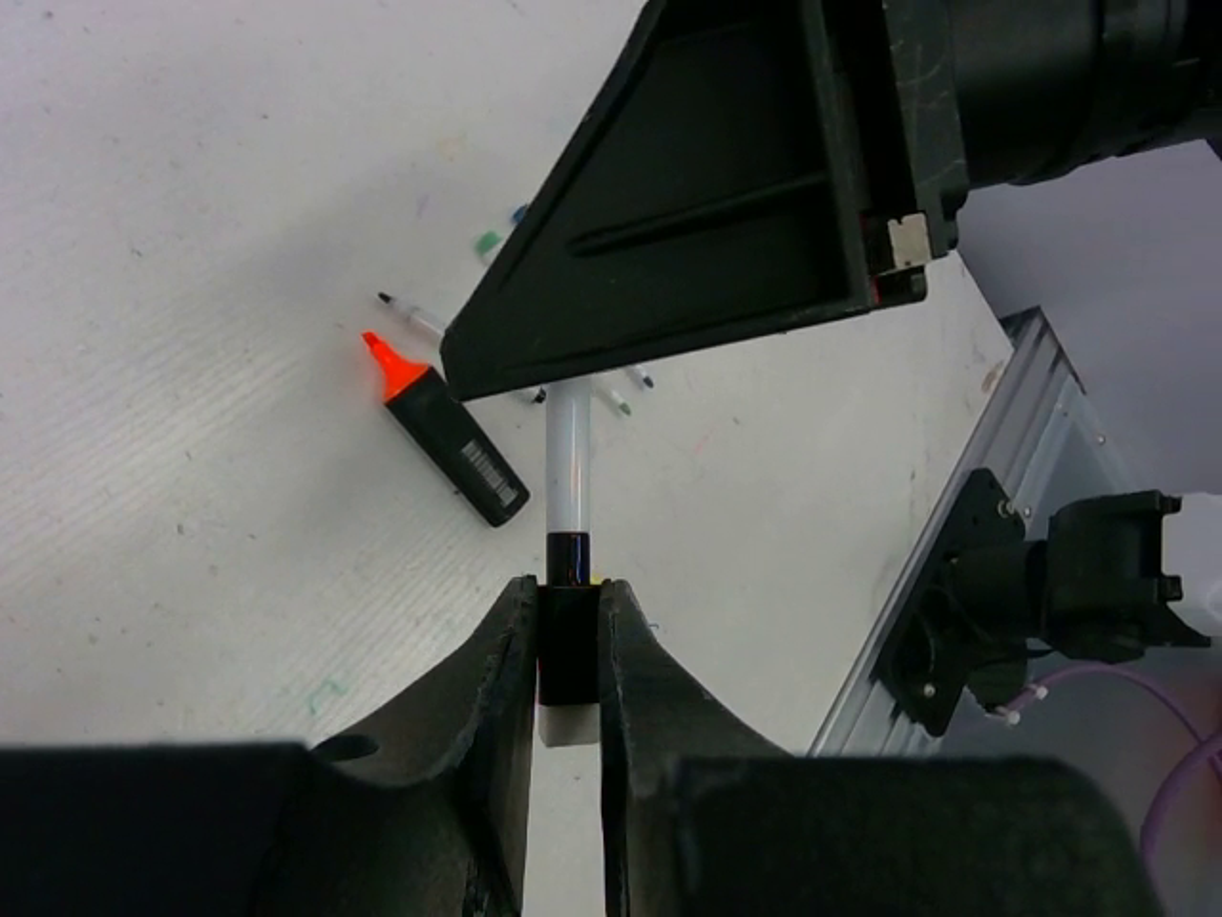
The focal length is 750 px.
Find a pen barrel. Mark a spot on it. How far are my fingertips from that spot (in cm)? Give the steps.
Where the fingertips would meet: at (581, 587), depth ≈ 14.8 cm
Pen barrel: at (443, 428), depth ≈ 31.7 cm
Ahead = object depth − fingertip depth = 31.7 − 14.8 = 16.9 cm
Right of the fingertips ≈ -6.8 cm
Down from the fingertips ≈ -3.9 cm
Straight-line distance = √(ahead² + right² + down²) = √(16.9² + (-6.8)² + (-3.9)²) = 18.6 cm
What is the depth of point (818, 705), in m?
0.44
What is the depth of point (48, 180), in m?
0.26
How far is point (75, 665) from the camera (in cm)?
24.4
